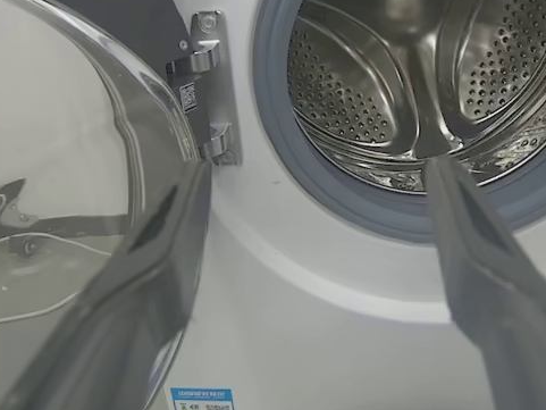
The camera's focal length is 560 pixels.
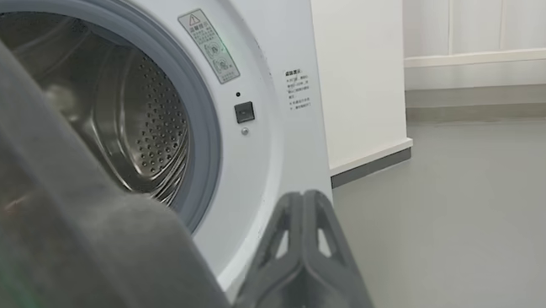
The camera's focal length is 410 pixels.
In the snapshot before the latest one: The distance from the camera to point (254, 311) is 58 cm.
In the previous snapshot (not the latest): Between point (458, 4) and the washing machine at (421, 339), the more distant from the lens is point (458, 4).
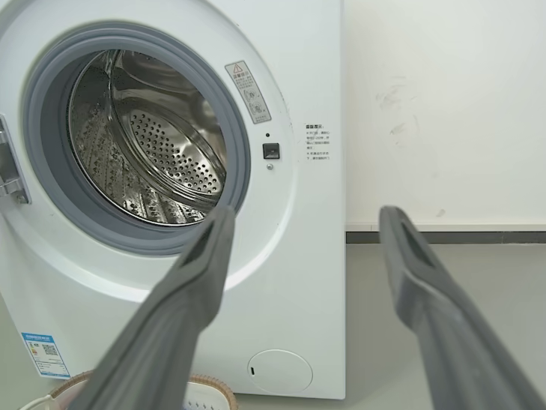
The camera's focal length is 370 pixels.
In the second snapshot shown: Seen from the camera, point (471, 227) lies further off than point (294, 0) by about 52 cm.
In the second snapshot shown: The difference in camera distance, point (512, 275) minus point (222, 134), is 31 cm.
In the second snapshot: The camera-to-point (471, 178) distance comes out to 120 cm.
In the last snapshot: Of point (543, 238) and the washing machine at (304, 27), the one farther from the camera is point (543, 238).
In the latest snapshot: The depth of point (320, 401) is 69 cm.
